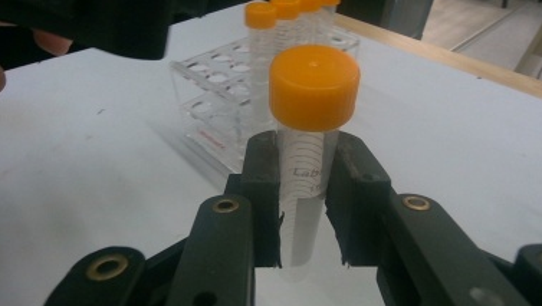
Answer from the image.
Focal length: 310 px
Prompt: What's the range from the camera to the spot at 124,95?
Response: About 13.7 inches.

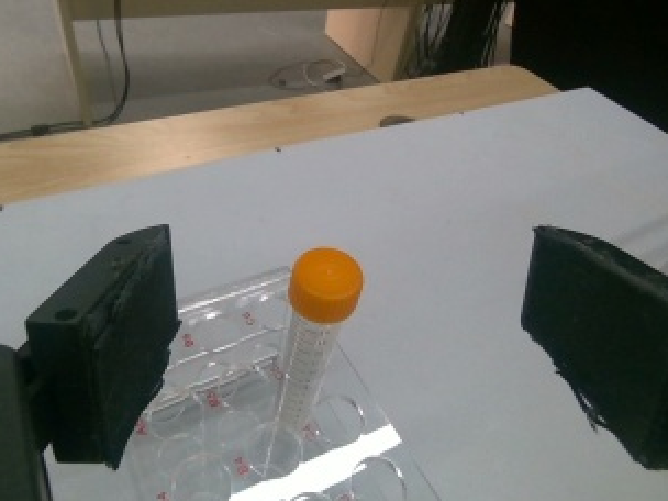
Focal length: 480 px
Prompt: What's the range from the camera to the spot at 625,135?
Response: About 19.5 inches.

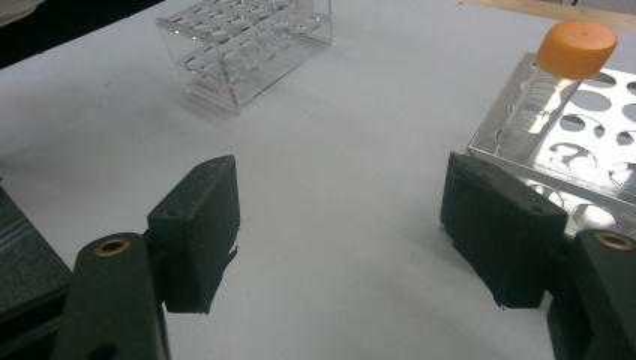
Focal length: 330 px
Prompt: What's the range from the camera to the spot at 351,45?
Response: About 14.6 inches.

